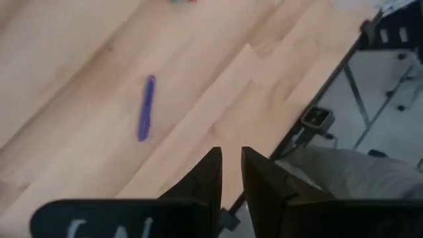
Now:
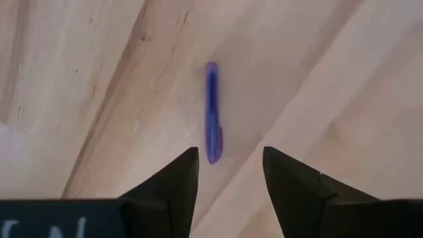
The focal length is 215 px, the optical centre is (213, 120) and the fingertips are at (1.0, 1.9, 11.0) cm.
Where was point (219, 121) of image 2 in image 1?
[150, 112]
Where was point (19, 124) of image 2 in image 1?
out of view
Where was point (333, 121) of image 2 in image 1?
[214, 122]
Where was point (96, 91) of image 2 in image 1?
[60, 78]
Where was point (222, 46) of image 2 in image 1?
[160, 68]
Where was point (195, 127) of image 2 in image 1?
[133, 114]
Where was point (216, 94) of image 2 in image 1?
[151, 95]
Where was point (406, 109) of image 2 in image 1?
[248, 121]
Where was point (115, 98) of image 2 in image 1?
[75, 86]
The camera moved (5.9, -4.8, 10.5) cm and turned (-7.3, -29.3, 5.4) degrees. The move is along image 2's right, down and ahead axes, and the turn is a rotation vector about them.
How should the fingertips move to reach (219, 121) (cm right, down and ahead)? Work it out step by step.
Match in image 1: (150, 112)
Lens distortion: small
With the camera's turn undone = (150, 112) rotated by (7.3, 29.3, -5.4) degrees = (261, 85)
Disparity in x = 261 - 219 = 42 px
Pixels from centre = 261 - 213 = 48 px
Depth = (focal length * move right - pixels from centre * move ahead) / disparity = (215 * 5.9 - 48 * 10.5) / 42 = (1268.5 - 504) / 42 = 764.5 / 42 = 18.2 cm
Right of the camera = (x - centre x) * depth / focal length = (219 - 213) * 18.2 / 215 = 0.5 cm
Down from the camera = (y - centre y) * depth / focal length = (121 - 120) * 18.2 / 215 = 0.1 cm
From the fingertips = (right, down, depth) - fingertips = (0.5, 0.1, 18.2) - (1.0, 1.9, 11.0) = (-0.5, -1.8, 7.2) cm
Between the fingers? no
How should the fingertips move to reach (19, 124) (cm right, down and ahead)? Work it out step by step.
Match in image 1: out of view, so can't triangulate
Depth by eye: about 18.5 cm
Right of the camera: about -16.9 cm
Down from the camera: about 0.3 cm
From the fingertips = (right, down, depth) - fingertips = (-16.9, 0.3, 18.5) - (1.0, 1.9, 11.0) = (-17.9, -1.6, 7.5) cm
Between the fingers? no
